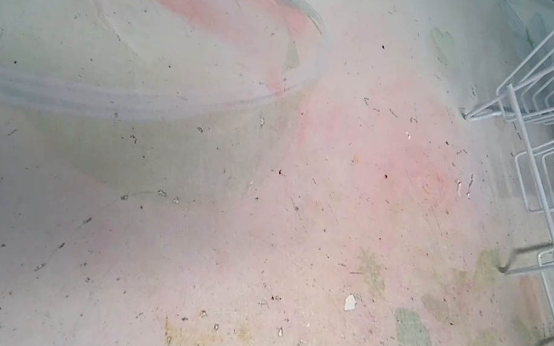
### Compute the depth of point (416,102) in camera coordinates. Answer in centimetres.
38.6 centimetres.

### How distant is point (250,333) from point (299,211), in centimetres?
8.4 centimetres.

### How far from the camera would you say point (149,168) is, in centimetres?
24.1 centimetres.

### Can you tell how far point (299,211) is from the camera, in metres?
0.285 metres.

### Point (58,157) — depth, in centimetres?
21.9 centimetres.

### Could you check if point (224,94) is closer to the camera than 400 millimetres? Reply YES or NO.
YES.

